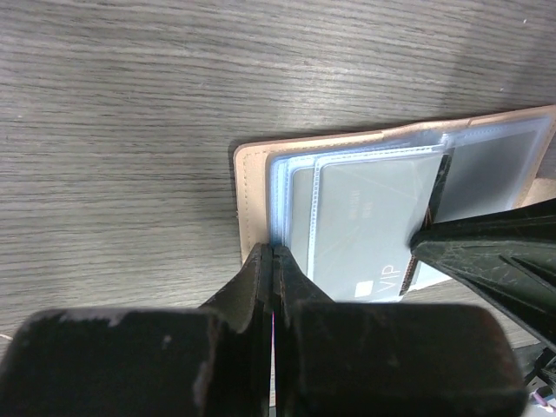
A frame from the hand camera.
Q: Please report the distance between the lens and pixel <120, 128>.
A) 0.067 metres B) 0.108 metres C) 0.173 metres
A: B
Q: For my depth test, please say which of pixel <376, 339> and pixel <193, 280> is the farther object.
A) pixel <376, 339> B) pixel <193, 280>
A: B
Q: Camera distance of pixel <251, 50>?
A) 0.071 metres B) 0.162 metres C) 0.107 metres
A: C
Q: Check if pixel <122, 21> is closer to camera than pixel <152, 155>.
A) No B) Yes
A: B
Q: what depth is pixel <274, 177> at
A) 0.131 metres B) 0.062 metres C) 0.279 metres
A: A
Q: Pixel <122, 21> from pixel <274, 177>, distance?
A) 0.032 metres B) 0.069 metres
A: B
